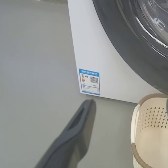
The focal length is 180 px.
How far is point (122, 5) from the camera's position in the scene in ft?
1.158

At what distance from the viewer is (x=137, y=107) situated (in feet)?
1.385

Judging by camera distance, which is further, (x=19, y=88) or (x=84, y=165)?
(x=19, y=88)

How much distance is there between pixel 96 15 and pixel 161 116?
13.20 inches

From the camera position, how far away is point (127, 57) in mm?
397

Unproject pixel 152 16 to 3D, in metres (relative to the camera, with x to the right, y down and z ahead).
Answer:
(0.147, -0.149, 0.361)

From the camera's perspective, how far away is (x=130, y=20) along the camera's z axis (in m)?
0.362

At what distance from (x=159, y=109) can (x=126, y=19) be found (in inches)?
10.56

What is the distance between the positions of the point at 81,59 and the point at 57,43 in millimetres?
371

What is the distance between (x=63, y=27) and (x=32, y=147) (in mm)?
623

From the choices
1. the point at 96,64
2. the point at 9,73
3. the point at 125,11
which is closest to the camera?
the point at 125,11

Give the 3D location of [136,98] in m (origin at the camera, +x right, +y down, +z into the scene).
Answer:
(0.167, 0.049, 0.562)

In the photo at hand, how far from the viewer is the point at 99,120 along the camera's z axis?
22.53 inches

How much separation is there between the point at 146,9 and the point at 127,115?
0.345 metres

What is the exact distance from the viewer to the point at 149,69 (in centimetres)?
36.6

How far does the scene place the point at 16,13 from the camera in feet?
3.564

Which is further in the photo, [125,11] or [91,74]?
[91,74]

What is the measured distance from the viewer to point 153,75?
14.24 inches

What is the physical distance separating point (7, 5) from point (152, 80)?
1.089 meters

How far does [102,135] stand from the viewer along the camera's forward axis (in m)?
0.536

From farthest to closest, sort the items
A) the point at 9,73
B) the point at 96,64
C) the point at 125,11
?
1. the point at 9,73
2. the point at 96,64
3. the point at 125,11

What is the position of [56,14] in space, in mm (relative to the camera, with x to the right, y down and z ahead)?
(-156, -396, 1068)

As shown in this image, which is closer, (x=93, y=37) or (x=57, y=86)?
(x=93, y=37)
